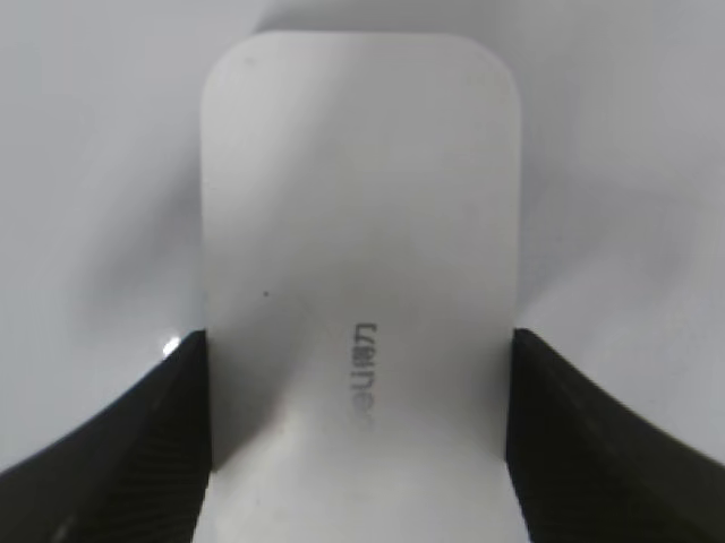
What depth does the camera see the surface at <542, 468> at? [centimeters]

~9.5cm

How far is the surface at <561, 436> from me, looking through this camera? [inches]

~3.4in

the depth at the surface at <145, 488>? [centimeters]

~7.8cm

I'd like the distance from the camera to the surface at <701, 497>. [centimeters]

~6.4cm

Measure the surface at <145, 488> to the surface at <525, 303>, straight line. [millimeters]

~116mm

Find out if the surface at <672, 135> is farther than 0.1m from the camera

yes

